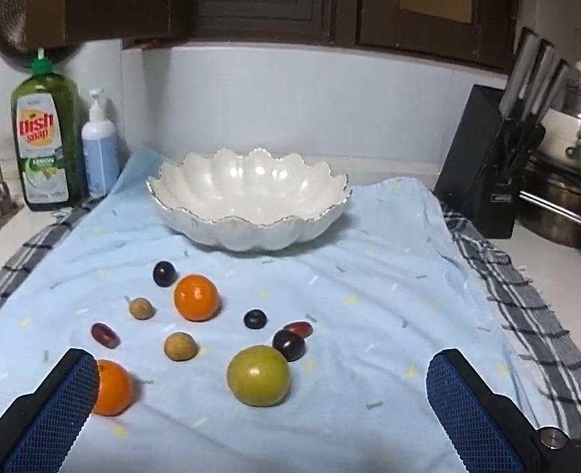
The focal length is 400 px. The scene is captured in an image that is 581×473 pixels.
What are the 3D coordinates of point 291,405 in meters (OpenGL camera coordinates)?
(0.002, -0.133, -0.298)

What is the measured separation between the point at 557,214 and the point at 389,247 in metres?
0.333

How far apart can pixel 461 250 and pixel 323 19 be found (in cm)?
51.2

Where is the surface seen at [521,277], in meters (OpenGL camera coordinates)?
(0.323, -0.057, -0.493)

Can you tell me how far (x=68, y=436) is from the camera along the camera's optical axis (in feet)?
0.266

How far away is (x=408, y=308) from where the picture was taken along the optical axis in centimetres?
41.8

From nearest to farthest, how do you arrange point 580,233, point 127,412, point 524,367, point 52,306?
point 127,412 < point 524,367 < point 52,306 < point 580,233

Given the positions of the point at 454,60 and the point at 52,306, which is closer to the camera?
the point at 52,306

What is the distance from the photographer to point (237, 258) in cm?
49.1

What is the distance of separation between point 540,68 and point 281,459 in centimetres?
55.1

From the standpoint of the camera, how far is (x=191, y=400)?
293 millimetres

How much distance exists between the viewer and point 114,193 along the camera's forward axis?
24.44 inches

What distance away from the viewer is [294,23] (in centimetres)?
72.4

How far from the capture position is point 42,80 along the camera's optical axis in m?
0.497

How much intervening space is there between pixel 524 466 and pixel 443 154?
2.439ft

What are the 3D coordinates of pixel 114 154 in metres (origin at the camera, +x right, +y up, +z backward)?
(-0.290, 0.136, -0.614)

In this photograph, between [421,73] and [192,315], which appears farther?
[421,73]

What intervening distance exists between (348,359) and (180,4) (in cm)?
59.6

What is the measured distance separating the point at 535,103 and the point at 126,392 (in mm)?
611

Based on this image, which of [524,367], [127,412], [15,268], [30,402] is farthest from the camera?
[15,268]

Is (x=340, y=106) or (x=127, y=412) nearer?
(x=127, y=412)

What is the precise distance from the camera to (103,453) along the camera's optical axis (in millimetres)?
232

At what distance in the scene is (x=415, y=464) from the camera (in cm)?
24.1
